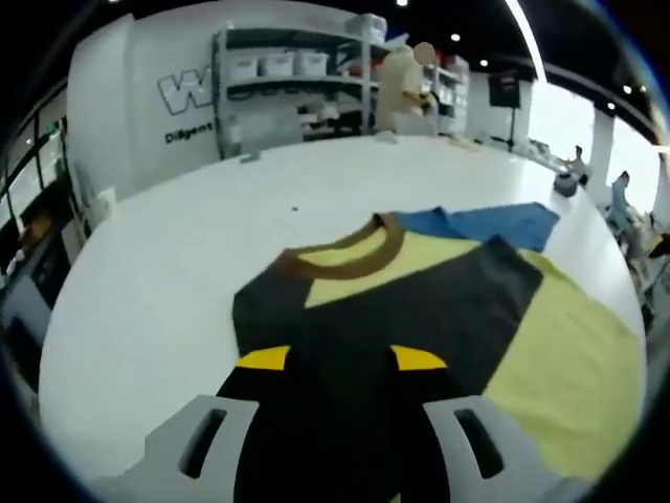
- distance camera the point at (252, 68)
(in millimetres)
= 1308
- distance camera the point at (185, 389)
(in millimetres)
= 102
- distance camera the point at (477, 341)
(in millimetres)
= 128
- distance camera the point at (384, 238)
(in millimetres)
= 233
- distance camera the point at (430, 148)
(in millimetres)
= 835
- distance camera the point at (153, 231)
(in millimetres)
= 284
